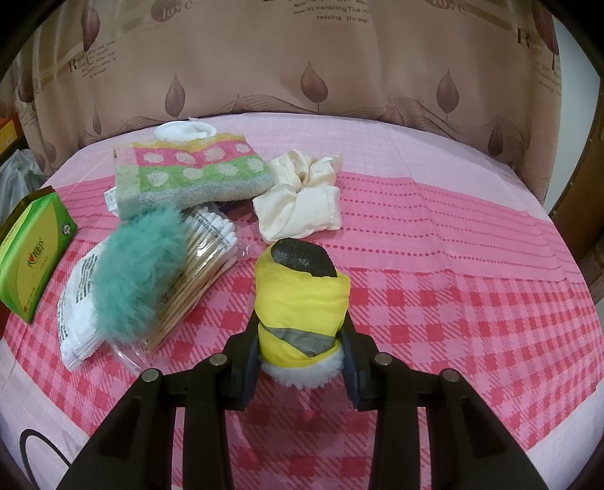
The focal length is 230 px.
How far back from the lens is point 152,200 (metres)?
~0.115 m.
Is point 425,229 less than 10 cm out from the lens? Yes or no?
No.
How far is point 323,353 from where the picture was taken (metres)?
~0.086 m.
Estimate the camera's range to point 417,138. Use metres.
~0.331 m.
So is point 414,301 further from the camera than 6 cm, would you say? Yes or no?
Yes.
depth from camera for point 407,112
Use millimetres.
~342 mm.
